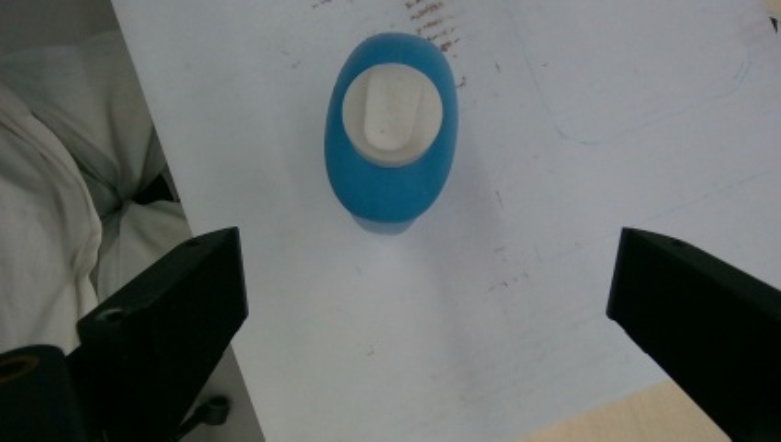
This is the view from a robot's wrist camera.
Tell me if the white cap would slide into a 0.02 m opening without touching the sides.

no

